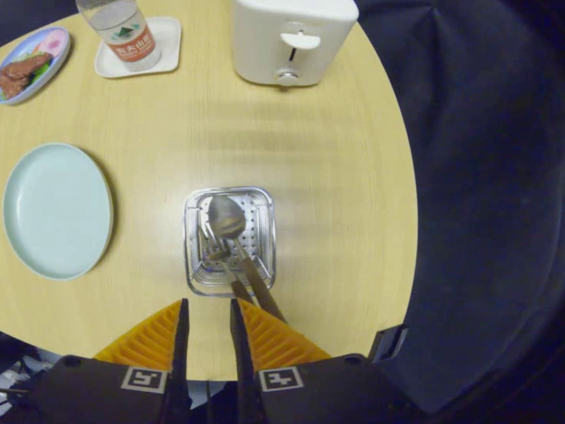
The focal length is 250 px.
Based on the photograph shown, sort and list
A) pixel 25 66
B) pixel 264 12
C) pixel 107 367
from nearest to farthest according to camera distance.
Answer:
pixel 107 367 < pixel 264 12 < pixel 25 66

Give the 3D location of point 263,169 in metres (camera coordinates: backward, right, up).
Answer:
(-0.308, -0.023, 0.060)

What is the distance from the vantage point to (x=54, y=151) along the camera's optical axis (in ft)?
0.750

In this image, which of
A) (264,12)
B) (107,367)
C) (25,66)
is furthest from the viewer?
(25,66)

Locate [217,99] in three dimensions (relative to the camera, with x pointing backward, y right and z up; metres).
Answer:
(-0.296, -0.078, 0.171)

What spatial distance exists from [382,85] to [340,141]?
161 millimetres

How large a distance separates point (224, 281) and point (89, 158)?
245 millimetres

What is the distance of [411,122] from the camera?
71.4 centimetres

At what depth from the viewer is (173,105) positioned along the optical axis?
284 millimetres

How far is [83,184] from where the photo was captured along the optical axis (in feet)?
0.816

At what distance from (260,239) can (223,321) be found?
134 millimetres

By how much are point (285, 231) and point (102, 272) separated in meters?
0.246

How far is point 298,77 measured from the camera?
28.0 centimetres

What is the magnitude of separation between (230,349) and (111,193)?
28.9 cm

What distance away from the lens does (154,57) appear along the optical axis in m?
0.255

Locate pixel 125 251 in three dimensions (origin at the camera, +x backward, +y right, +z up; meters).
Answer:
(-0.267, -0.191, -0.061)

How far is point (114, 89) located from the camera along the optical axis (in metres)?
0.263

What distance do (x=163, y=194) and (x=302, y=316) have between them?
0.259m

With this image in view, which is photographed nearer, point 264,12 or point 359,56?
point 264,12

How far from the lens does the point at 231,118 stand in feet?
0.984

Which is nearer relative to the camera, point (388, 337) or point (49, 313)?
point (49, 313)

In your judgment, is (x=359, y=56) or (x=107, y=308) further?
(x=359, y=56)

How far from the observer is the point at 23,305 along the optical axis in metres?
0.218
